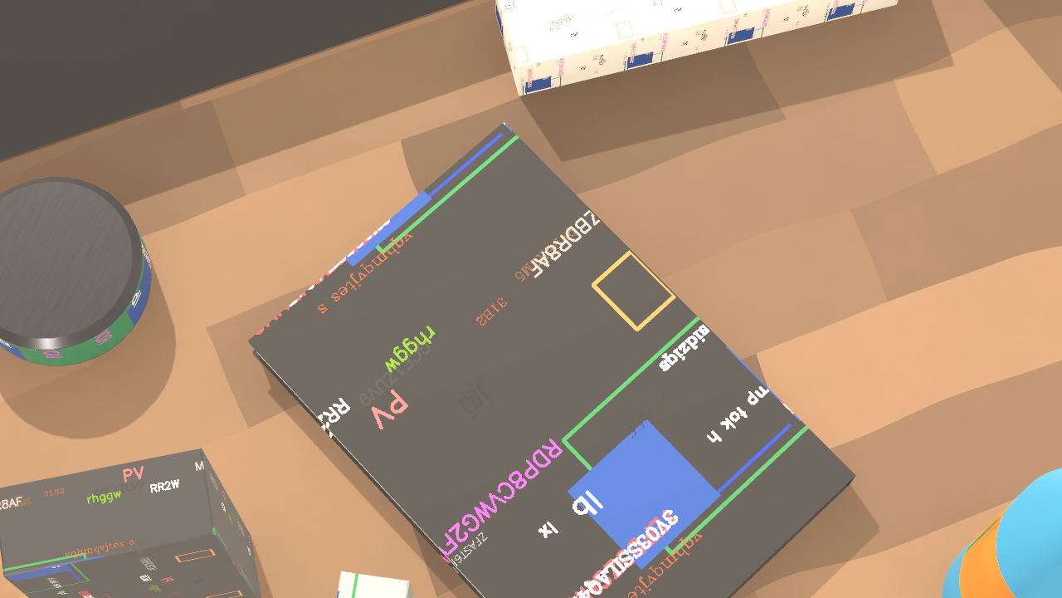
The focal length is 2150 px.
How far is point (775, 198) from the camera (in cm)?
104.7
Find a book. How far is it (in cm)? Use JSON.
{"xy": [546, 397], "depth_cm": 99.6}
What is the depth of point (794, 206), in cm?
104.6
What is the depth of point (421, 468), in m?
0.985
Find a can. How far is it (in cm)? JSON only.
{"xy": [68, 272], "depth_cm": 99.6}
